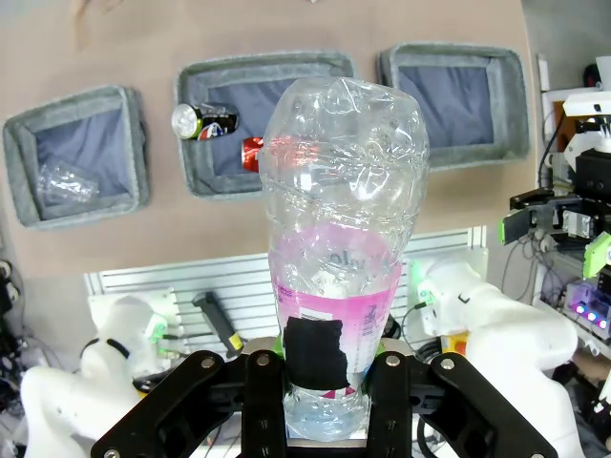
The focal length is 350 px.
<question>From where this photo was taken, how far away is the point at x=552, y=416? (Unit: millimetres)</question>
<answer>380 mm</answer>
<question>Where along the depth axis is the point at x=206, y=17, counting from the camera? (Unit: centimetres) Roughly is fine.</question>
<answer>52 cm</answer>
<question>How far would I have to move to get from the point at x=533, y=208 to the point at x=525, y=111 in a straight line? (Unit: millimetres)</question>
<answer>416 mm</answer>
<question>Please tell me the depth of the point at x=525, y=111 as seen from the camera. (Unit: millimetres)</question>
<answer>554 mm</answer>
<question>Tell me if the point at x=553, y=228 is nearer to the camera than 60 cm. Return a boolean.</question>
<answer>True</answer>
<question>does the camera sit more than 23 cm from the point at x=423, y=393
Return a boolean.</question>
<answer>False</answer>
